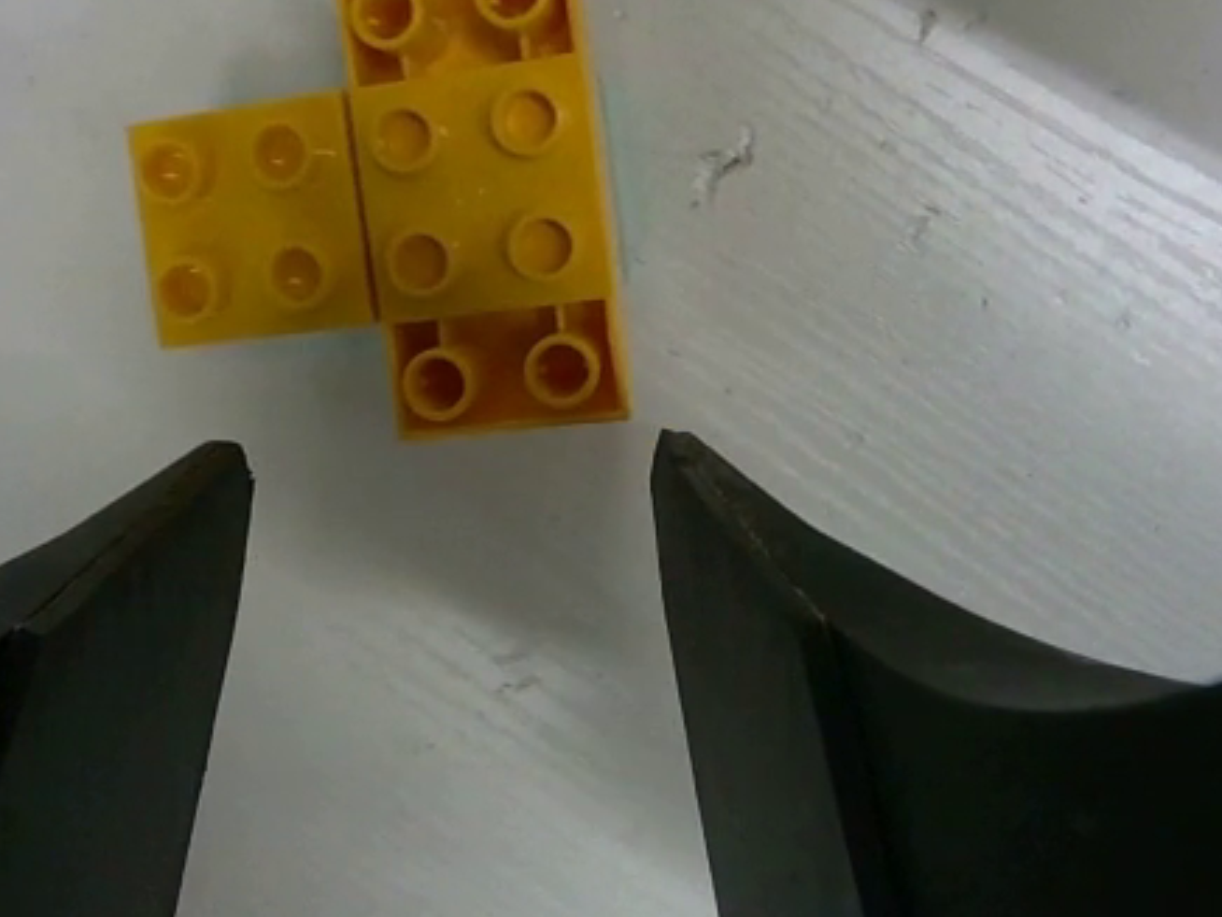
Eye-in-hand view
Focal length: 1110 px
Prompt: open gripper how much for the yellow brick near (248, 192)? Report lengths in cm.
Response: 3.0 cm

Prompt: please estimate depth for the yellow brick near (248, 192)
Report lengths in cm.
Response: 14.8 cm

